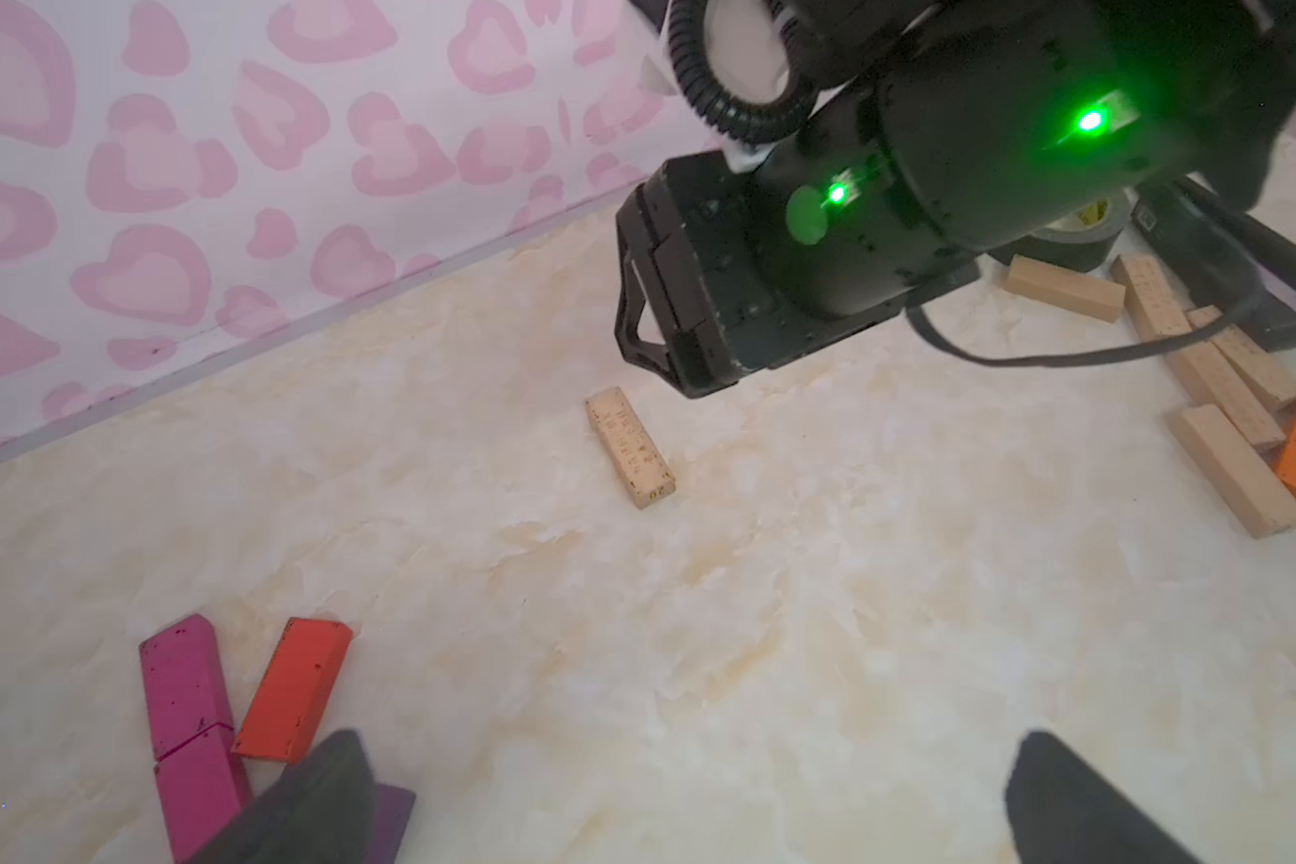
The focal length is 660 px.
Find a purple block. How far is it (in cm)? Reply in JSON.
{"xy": [182, 670], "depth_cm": 32.7}
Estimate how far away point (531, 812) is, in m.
0.30
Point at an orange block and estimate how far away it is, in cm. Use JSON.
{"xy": [306, 661], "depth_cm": 32.9}
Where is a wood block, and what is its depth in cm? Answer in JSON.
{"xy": [1229, 460], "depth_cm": 37.7}
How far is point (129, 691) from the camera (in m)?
0.34
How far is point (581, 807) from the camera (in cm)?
29.9
